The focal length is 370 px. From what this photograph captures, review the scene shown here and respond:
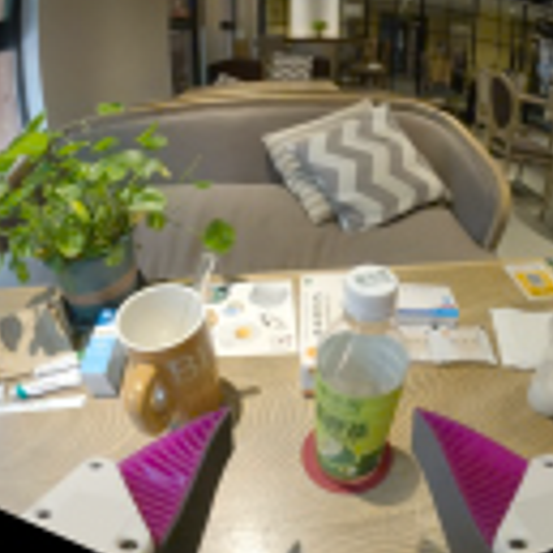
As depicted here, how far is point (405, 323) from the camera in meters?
0.468

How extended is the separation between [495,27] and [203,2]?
454.4cm

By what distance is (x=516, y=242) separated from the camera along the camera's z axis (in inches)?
77.26

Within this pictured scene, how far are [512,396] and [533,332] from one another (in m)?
0.131

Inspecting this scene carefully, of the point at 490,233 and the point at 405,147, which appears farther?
the point at 405,147

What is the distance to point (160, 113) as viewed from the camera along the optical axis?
133.6 cm

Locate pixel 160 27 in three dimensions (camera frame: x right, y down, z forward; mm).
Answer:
(-1090, -2142, 2618)

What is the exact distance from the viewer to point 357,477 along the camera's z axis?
29.8 cm

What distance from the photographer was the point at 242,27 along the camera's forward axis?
4.886 meters

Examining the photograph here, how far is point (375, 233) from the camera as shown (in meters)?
1.098

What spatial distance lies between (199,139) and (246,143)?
187 mm

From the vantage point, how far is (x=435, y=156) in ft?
3.952

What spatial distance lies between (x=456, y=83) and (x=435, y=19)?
3.812 feet

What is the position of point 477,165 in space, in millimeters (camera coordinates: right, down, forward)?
(629, -357, 1027)

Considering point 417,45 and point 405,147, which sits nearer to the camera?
point 405,147

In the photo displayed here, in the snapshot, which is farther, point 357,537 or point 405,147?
point 405,147

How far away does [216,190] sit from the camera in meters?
1.383

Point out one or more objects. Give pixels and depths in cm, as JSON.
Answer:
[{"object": "dark round coaster", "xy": [345, 482], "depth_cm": 30.6}, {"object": "small white cup", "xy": [370, 297], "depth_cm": 19.4}, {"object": "green patterned cup", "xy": [357, 409], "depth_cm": 22.7}, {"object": "wooden desk", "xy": [486, 396], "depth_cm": 36.6}, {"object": "leafy potted plant", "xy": [66, 212], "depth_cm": 39.2}]
